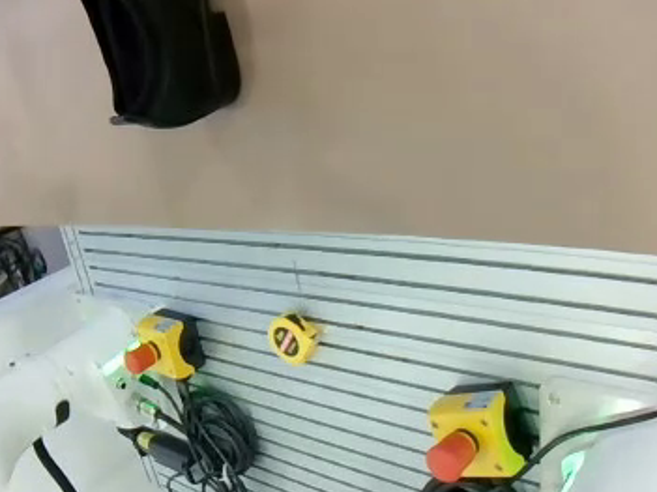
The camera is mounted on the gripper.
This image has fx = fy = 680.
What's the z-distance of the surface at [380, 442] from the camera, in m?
0.791 meters
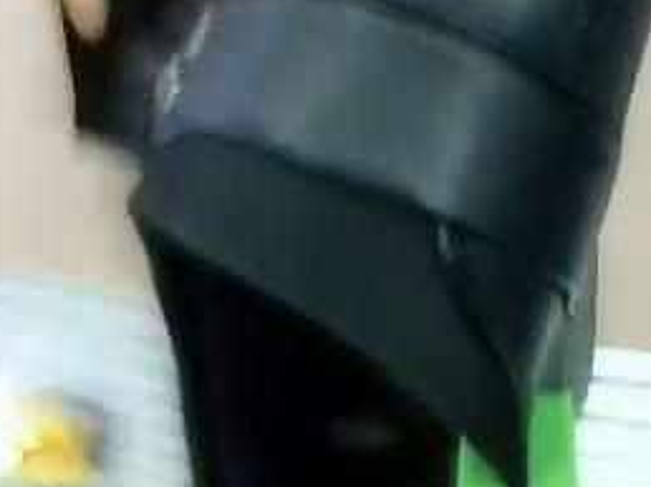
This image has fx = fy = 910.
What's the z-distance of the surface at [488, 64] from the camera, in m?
0.113 meters
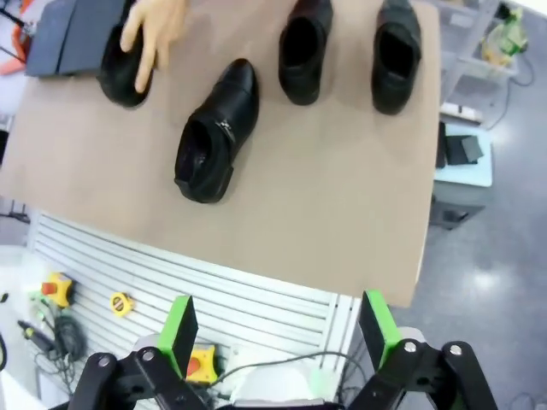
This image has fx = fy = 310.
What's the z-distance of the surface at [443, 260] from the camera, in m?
1.227 meters
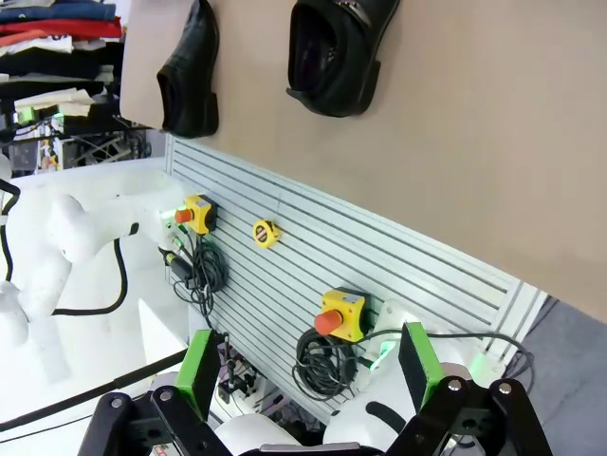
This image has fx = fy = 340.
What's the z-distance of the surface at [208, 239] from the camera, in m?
0.947 meters
